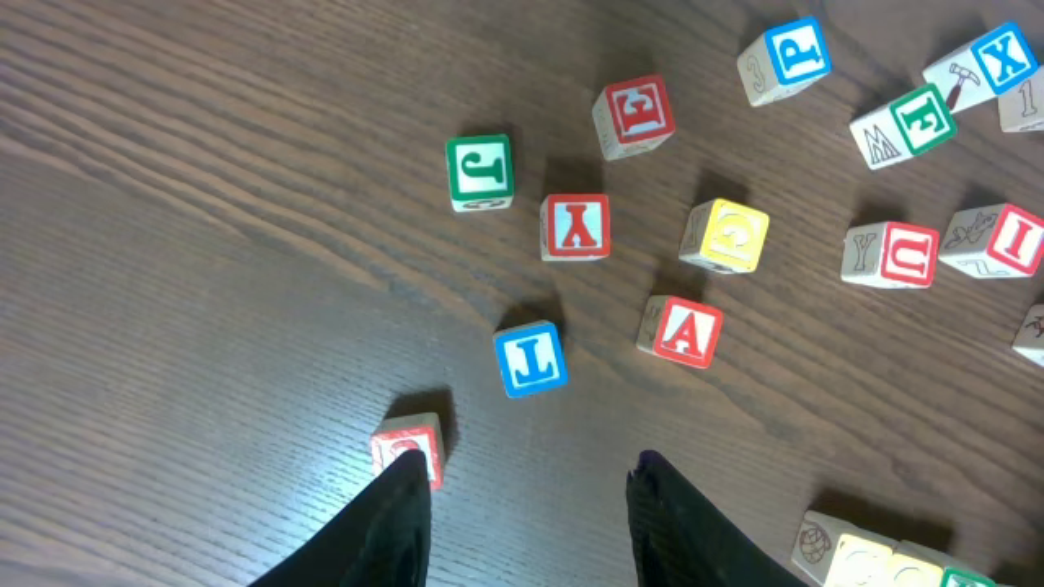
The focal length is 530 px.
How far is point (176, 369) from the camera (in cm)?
26.7
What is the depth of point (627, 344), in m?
0.288
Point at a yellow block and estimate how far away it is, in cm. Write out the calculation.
Pixel: (738, 222)
Edge pixels: (724, 265), (744, 206)
Span in the image = √((744 − 724)² + (265 − 206)²) = 62 px
Physical span ≈ 3.1 cm
Distance = focal length × physical span / span in the image = 530 × 3.1 / 62 = 26.5 cm
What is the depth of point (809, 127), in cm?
29.7
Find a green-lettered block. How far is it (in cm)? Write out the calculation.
Pixel: (477, 154)
Edge pixels: (449, 175), (513, 171)
Span in the image = √((513 − 449)² + (175 − 171)²) = 64 px
Physical span ≈ 3.0 cm
Distance = focal length × physical span / span in the image = 530 × 3.0 / 64 = 24.8 cm
